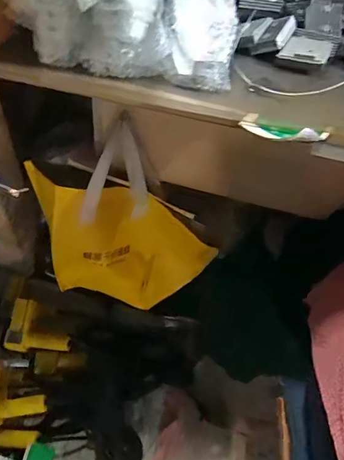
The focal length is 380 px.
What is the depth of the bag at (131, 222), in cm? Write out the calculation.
Opposite edges: (30, 160), (129, 305)
True span ≈ 28.7 cm
Span in the image = √((129 − 30)² + (305 − 160)²) = 176 px
Depth = focal length × true span / span in the image = 380 × 28.7 / 176 = 62.0 cm
